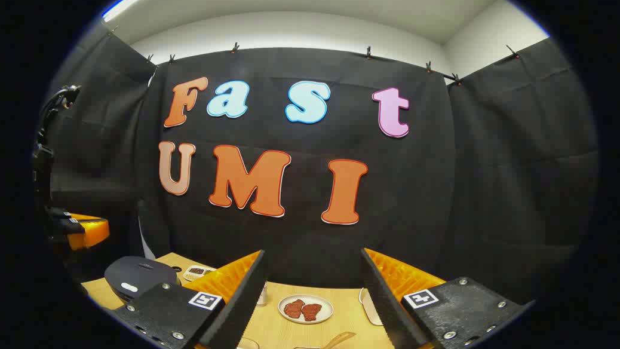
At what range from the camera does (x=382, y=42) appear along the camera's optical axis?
929 millimetres

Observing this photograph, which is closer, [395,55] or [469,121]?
[469,121]

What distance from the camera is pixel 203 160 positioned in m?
0.766

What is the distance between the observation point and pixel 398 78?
835 mm

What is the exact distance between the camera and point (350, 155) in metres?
0.767

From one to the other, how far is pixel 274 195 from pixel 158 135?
767mm

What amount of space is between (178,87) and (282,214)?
0.976 metres

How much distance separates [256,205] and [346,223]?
0.373 m

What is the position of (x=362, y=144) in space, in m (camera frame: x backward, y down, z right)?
(-0.773, -0.143, 0.220)

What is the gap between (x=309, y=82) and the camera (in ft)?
2.645

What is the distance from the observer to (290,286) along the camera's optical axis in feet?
2.247

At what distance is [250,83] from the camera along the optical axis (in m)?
0.798

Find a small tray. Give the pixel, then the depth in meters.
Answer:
(198, 272), 0.611 meters

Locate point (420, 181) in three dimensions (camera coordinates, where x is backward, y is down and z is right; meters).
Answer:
(-0.755, 0.042, 0.492)

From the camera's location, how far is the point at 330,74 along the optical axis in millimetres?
825

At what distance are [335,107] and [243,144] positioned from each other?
0.441 m

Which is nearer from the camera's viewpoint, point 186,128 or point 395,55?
point 186,128

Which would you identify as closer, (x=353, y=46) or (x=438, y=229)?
(x=438, y=229)

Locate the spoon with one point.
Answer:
(328, 347)
